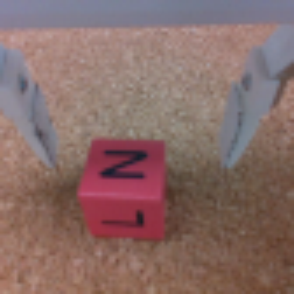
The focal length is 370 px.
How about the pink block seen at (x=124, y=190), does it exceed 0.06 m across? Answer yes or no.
no
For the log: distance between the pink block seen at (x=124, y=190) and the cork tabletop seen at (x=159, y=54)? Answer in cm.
15.3 cm
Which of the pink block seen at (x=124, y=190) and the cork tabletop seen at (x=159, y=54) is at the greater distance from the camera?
the cork tabletop
